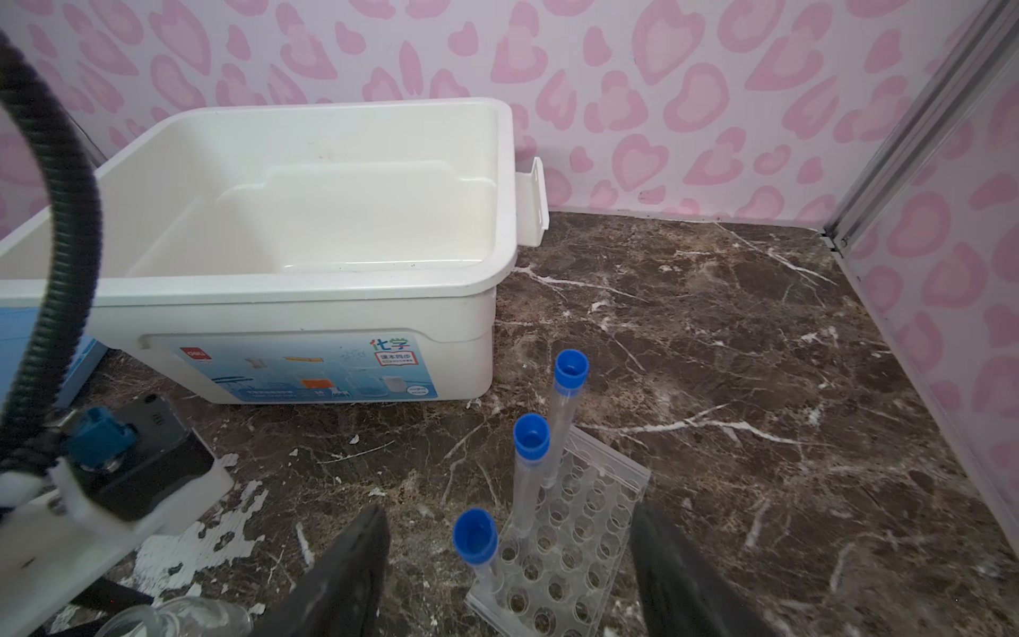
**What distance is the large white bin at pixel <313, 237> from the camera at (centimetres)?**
42.6

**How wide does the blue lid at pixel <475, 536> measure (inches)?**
0.6

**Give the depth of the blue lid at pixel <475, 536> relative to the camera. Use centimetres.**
12.8

